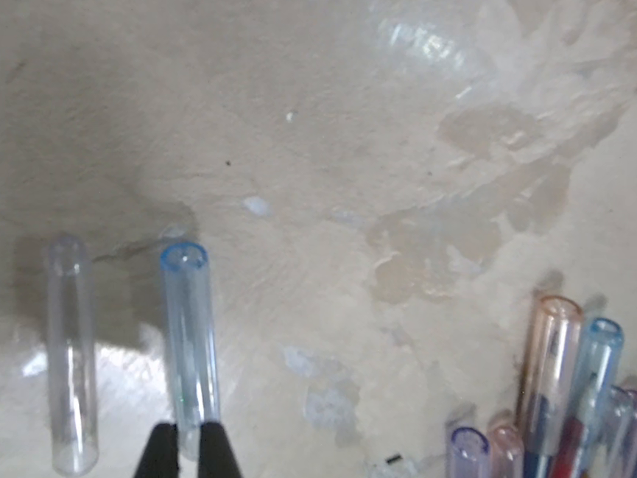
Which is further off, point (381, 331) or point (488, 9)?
point (381, 331)
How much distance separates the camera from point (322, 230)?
It's about 11.4 cm away.
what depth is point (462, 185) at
Approximately 12.8 cm.
